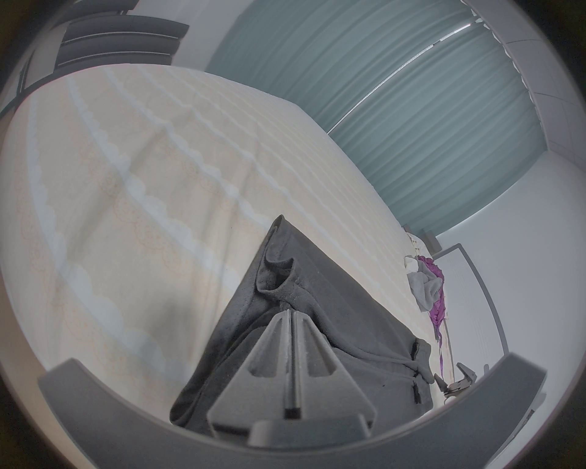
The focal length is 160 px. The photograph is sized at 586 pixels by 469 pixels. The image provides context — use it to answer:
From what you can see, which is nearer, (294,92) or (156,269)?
(156,269)

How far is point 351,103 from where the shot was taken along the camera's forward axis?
1100 mm

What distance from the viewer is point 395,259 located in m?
0.501

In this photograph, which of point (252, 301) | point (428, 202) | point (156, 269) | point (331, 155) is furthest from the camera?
point (428, 202)

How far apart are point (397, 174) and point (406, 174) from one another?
95 millimetres

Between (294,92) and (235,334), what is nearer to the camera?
(235,334)

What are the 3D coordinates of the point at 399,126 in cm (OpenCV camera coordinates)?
(94.5, -96.3, 107.1)

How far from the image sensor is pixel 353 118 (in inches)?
46.21

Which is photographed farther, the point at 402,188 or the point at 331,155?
the point at 402,188

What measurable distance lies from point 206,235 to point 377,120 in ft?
5.380

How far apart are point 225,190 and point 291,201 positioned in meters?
0.100

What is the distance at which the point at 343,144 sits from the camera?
4.391 feet

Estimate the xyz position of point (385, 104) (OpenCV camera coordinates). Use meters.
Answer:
(0.804, -1.128, 1.003)

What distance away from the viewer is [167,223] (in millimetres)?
103

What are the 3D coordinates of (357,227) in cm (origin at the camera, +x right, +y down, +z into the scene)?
(15.8, -1.9, 37.1)

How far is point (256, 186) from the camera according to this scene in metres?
0.194

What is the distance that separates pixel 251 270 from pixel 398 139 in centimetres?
167.8

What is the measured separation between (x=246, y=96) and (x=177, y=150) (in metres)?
0.429

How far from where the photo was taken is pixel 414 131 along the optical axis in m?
1.037

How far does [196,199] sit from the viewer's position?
130 millimetres

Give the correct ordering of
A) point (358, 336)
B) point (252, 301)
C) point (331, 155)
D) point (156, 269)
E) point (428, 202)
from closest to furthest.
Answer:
point (156, 269)
point (252, 301)
point (358, 336)
point (331, 155)
point (428, 202)

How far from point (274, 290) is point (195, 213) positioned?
0.307ft

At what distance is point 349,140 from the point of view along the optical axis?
1.298 metres
